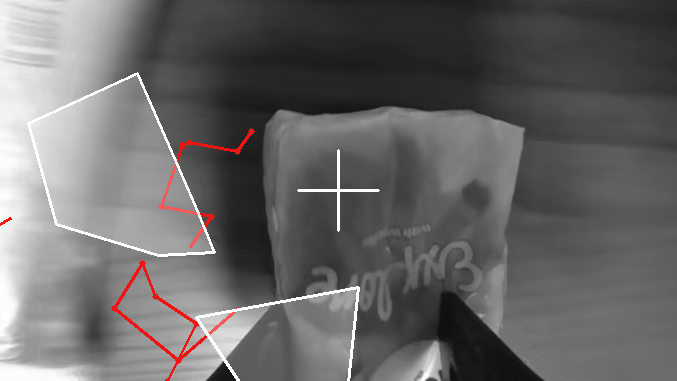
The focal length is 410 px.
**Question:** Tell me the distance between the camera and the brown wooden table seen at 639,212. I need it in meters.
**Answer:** about 0.112 m

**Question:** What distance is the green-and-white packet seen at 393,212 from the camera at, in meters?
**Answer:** about 0.087 m

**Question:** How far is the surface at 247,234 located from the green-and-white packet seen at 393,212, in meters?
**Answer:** about 0.043 m

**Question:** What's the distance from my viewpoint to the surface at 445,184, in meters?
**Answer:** about 0.088 m

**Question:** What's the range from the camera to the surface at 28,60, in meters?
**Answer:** about 0.101 m

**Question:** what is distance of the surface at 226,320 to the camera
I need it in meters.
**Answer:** about 0.114 m

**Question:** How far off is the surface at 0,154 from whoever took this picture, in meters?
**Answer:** about 0.104 m

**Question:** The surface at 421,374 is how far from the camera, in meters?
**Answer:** about 0.087 m

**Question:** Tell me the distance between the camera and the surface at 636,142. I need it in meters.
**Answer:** about 0.109 m

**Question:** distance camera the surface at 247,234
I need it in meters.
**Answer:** about 0.110 m

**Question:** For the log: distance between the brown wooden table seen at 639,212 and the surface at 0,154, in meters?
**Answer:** about 0.169 m

